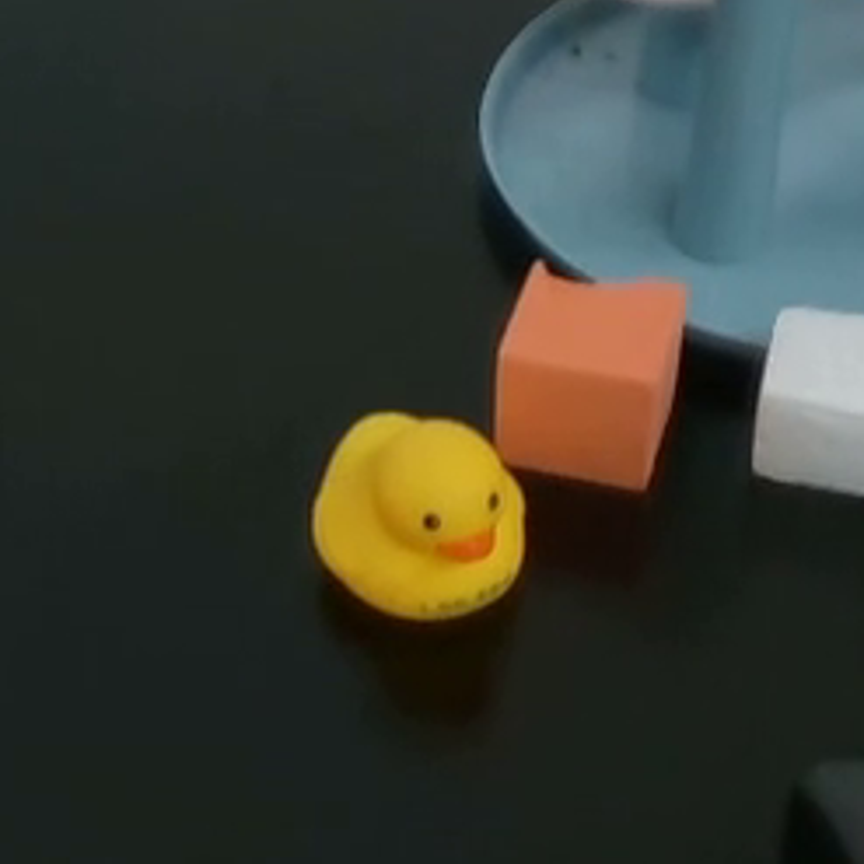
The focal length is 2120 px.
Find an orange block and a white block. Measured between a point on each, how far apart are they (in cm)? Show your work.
Orange block: at (589, 351), depth ≈ 49.0 cm
White block: at (844, 372), depth ≈ 49.0 cm
Difference across the image ≈ 5.8 cm
Depth difference = 49.0 − 49.0 = 0.0 cm
Distance = √(difference across the image² + depth difference²) = √(5.8² + 0.0²) = 5.8 cm
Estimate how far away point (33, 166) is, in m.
0.61
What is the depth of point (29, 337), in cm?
55.3
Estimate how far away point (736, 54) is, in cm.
52.9
